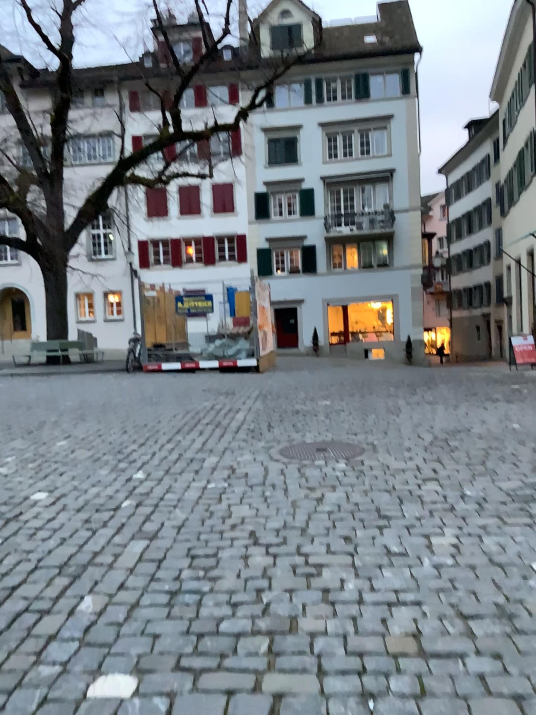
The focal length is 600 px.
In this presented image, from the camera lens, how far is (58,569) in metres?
3.10

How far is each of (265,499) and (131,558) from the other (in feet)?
3.87

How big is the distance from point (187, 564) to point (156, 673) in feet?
3.18

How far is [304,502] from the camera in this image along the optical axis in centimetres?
404

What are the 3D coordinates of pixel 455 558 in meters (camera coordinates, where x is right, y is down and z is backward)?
(0.97, 1.07, -3.07)

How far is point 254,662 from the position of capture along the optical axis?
2.21 m

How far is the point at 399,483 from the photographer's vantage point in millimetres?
4367

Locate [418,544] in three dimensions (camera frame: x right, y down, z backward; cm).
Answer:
(83, 106, -326)

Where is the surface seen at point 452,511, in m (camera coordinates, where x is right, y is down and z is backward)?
(1.16, 1.01, -3.74)

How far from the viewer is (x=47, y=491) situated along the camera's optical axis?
4434 mm

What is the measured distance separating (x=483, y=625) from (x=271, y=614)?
34.5 inches

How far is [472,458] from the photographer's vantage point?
16.1 ft

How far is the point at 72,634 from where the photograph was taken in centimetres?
248

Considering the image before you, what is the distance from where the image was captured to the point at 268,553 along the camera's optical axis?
10.6 feet

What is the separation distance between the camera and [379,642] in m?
2.33
